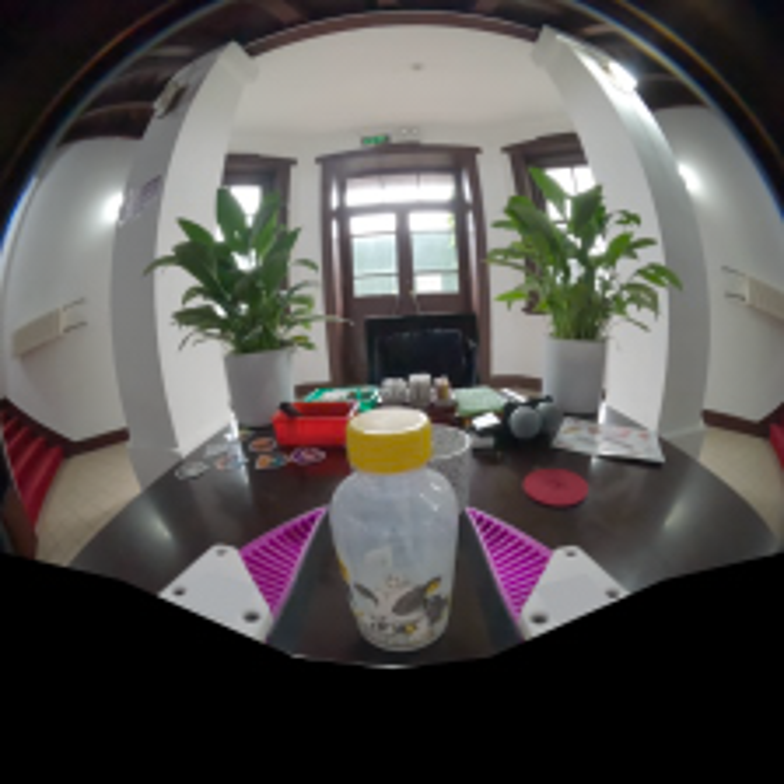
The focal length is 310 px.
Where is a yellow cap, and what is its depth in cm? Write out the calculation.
Pixel: (383, 439)
Opposite edges: (348, 439), (428, 439)
Size in the image = 428 - 348 = 80 px
Actual size ~ 3.6 cm
Distance = focal length * actual size / size in the image = 310 * 3.6 / 80 = 13.9 cm
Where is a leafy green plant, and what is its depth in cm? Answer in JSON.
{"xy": [250, 306], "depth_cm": 54.0}
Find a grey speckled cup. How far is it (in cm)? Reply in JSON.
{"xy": [449, 460], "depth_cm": 28.2}
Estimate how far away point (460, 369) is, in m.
1.000
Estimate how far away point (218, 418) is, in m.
1.408
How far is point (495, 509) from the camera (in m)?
0.315
